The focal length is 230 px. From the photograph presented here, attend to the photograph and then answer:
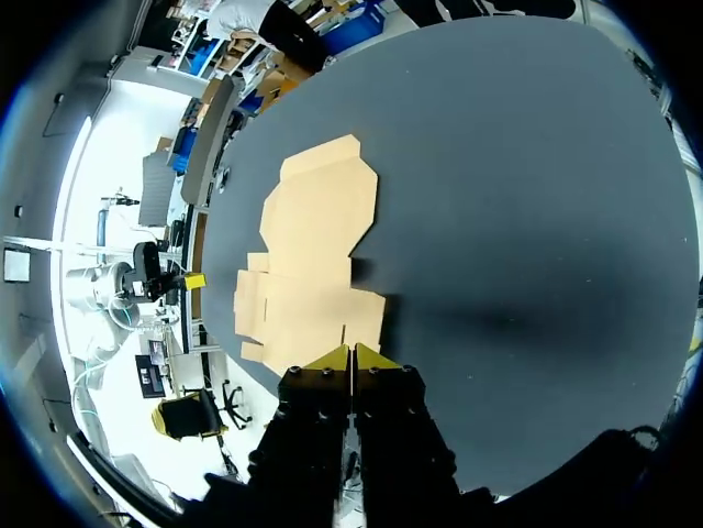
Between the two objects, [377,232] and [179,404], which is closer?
[377,232]

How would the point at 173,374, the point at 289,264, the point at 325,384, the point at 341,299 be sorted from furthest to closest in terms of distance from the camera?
the point at 173,374
the point at 289,264
the point at 341,299
the point at 325,384

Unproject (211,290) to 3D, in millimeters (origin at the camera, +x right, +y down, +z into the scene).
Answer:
(-451, 83, 630)

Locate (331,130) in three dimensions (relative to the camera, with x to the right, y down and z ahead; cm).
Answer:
(-3.8, -22.2, 33.7)

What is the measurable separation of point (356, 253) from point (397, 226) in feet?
0.205

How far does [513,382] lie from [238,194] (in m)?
0.667

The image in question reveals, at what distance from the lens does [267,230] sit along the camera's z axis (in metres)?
0.421

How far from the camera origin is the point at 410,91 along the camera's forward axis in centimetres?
24.8

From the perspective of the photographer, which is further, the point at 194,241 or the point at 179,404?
the point at 179,404

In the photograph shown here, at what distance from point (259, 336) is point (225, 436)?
4.104m

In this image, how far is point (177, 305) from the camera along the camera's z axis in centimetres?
120.2

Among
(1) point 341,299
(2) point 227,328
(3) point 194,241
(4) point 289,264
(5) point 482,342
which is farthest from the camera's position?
(3) point 194,241

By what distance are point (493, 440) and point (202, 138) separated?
7.411 feet

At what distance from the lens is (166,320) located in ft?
4.814

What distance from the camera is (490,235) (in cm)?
18.9

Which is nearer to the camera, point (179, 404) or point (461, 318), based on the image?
point (461, 318)

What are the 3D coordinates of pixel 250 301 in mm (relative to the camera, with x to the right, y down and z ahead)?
(-208, 75, 431)

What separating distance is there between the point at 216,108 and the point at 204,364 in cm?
345.3

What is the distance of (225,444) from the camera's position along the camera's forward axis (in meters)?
2.722

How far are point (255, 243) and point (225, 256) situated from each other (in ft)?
0.593

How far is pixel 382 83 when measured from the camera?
279mm

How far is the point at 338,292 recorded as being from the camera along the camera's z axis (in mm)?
296

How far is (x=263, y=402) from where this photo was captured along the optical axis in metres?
1.829
